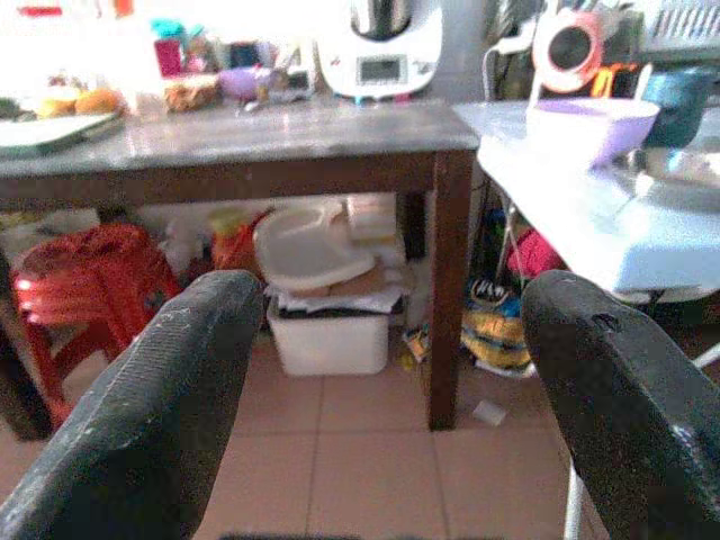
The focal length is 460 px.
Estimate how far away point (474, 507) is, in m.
0.931
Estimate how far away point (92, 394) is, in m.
0.060
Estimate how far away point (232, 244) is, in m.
1.366
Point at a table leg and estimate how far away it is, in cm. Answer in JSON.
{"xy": [453, 165], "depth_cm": 76.0}
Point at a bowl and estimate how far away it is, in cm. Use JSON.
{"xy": [578, 132], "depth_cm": 50.1}
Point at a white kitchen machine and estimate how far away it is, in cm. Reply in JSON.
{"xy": [378, 45], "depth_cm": 105.9}
